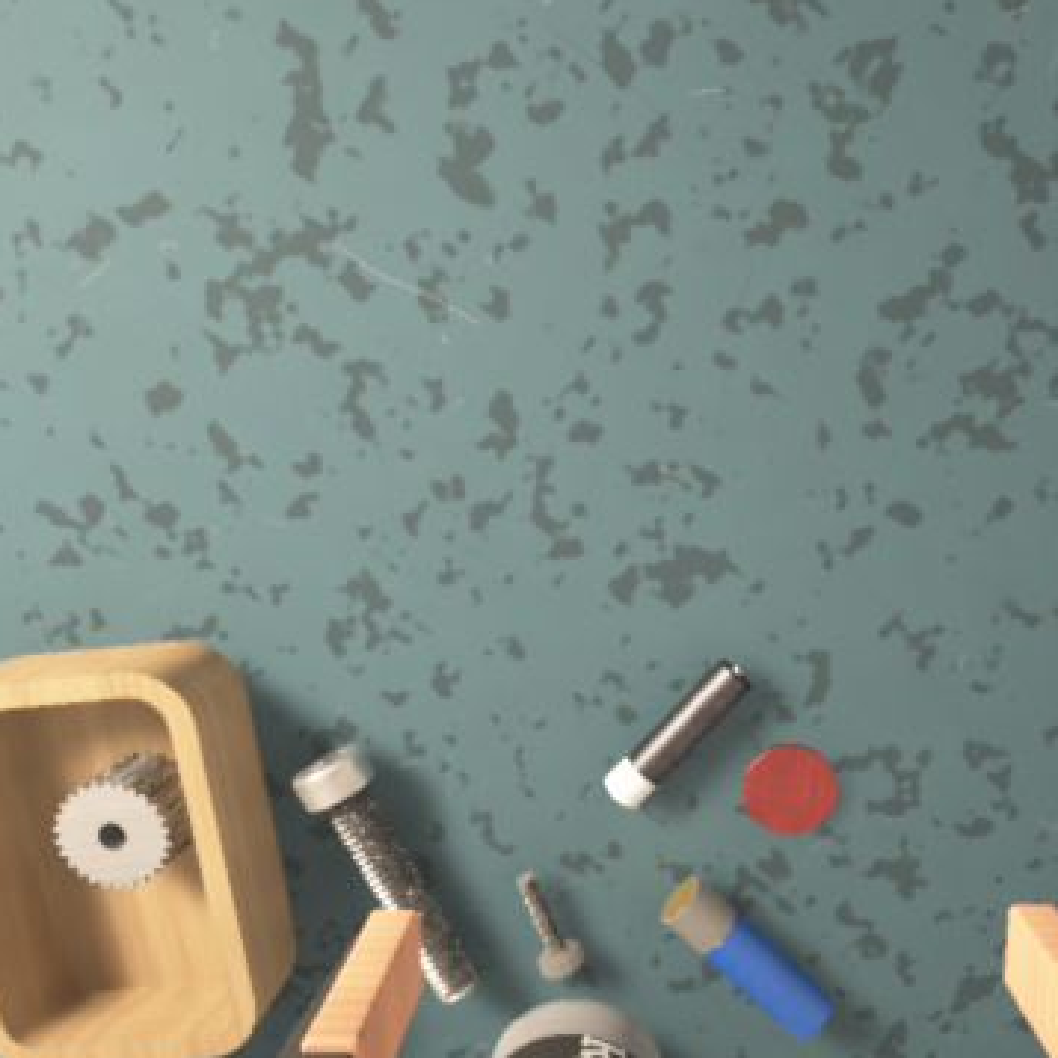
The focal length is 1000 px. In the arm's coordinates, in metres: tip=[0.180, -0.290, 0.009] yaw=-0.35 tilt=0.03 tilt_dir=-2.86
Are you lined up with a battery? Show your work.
Battery: at (677, 733)
Where the gripper would land: (697, 725)
Offset right in the picture: about -0.004 m
Offset up in the picture: about -0.003 m
Picture right, in the arm's axes = (cos(yaw), sin(yaw)) = (cos(-0.35), sin(-0.35)) = (0.939, -0.343)
Picture up, in the arm's axes = (-sin(yaw), cos(yaw)) = (0.343, 0.939)
Move = offset right * picture right + offset up * picture up = -0.004 * (0.939, -0.343) + (-0.003) * (0.343, 0.939) = (-0.005, -0.001) m
Goal = tip + move = (0.180, -0.290) + (-0.005, -0.001) = (0.175, -0.291) m
Length of the move = sqrt((-0.005)^2 + (-0.001)^2) = 0.005 m
Lined up (within 0.02 m)? 0.005 < 0.02, so yes
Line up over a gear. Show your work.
Gear: at (125, 822)
Where the gripper would land: (697, 725)
Offset right in the picture: about -0.137 m
Offset up in the picture: about -0.020 m
Picture right, in the arm's axes = (cos(yaw), sin(yaw)) = (cos(-0.35), sin(-0.35)) = (0.939, -0.343)
Picture up, in the arm's axes = (-sin(yaw), cos(yaw)) = (0.343, 0.939)
Move = offset right * picture right + offset up * picture up = -0.137 * (0.939, -0.343) + (-0.020) * (0.343, 0.939) = (-0.136, 0.028) m
Goal = tip + move = (0.180, -0.290) + (-0.136, 0.028) = (0.044, -0.262) m
Length of the move = sqrt((-0.136)^2 + 0.028^2) = 0.139 m
Already lined up (within 0.02 m)? 0.139 >= 0.02, so no
